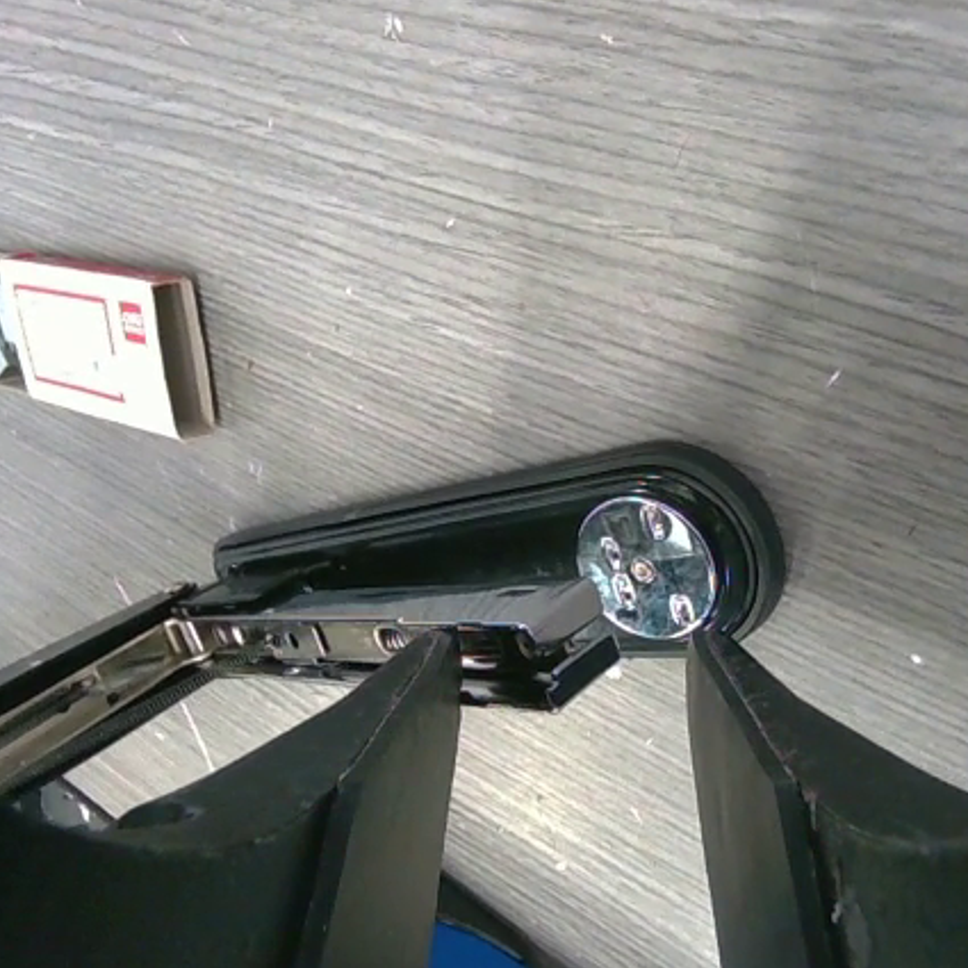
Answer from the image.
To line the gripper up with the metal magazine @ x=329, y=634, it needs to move 0.052m left.
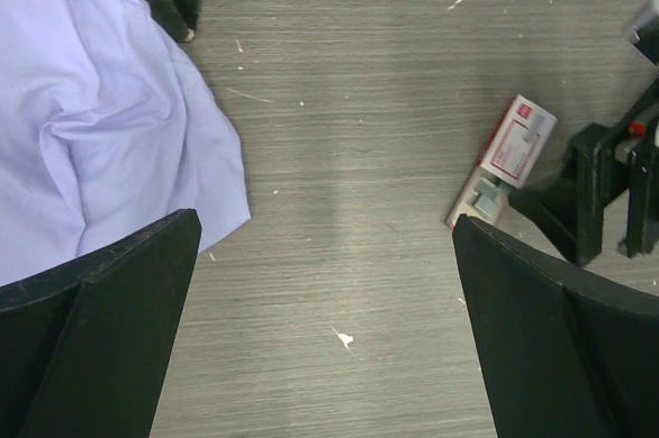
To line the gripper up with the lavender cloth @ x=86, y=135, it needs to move 0.156m left.
